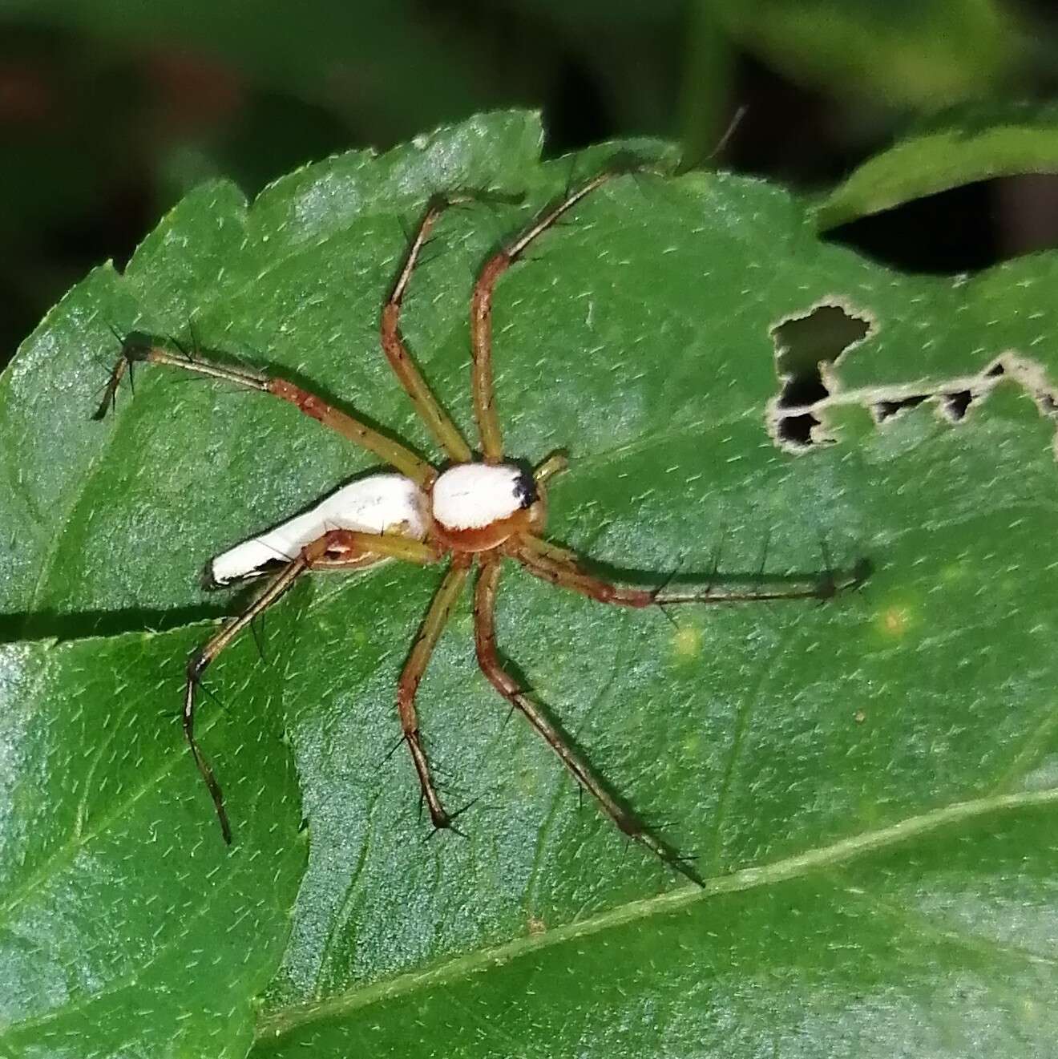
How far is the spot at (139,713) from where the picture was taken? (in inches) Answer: 2 in.
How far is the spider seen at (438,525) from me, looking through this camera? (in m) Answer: 0.06 m.
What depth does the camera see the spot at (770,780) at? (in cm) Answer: 6 cm.
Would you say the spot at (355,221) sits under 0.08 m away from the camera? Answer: Yes.
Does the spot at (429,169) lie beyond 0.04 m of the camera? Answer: Yes.
